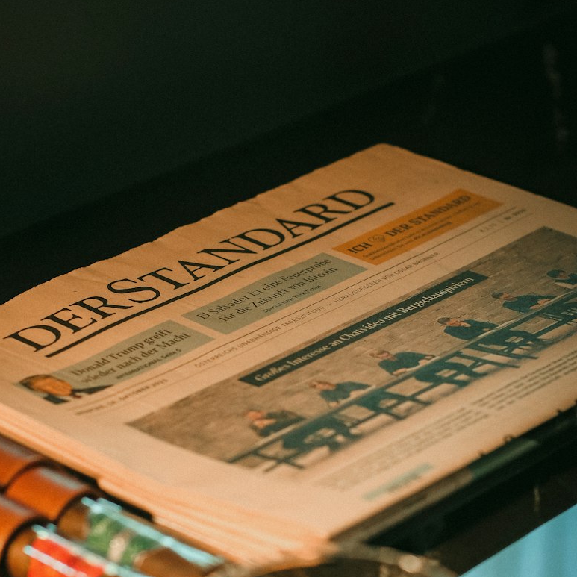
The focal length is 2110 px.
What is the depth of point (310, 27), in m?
1.06
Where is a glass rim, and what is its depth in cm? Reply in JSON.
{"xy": [325, 556], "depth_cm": 59.2}
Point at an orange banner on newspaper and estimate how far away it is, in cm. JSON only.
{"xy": [417, 226], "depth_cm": 87.2}
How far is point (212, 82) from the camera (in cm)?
102.3
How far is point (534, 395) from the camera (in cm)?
72.3
